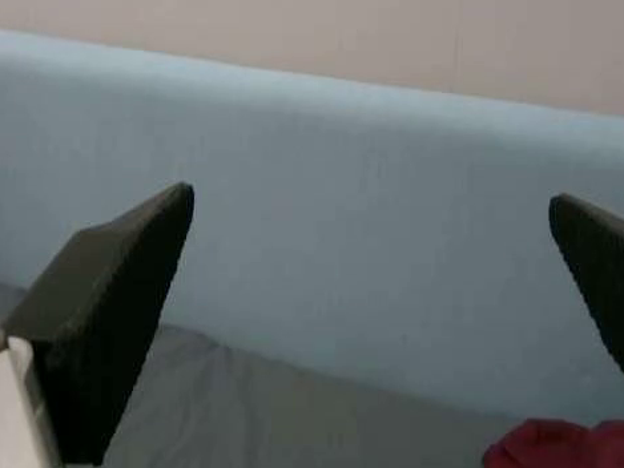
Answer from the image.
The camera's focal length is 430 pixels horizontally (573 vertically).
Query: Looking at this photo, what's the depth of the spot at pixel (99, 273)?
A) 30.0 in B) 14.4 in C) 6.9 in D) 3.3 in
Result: D
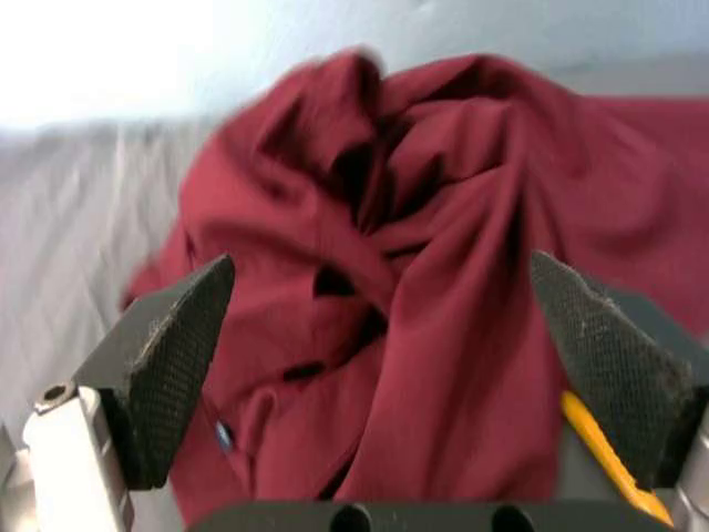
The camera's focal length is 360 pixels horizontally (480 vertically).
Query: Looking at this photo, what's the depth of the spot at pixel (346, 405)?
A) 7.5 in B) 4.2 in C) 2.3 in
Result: A
